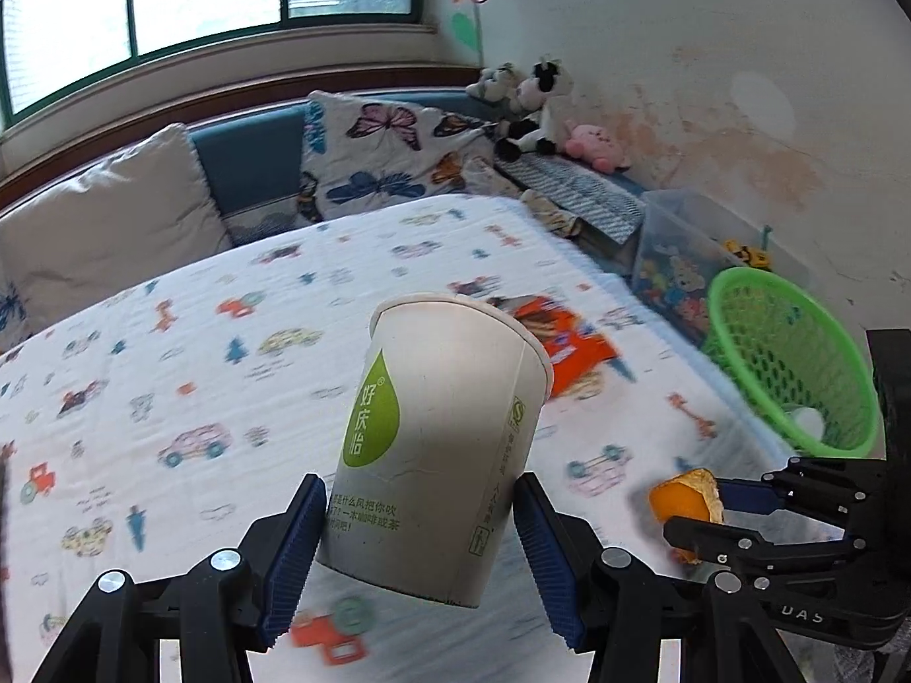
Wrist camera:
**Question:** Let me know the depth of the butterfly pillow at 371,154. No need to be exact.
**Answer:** Close to 97 centimetres.

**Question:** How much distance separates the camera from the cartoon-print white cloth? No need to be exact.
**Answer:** 26 centimetres from the camera.

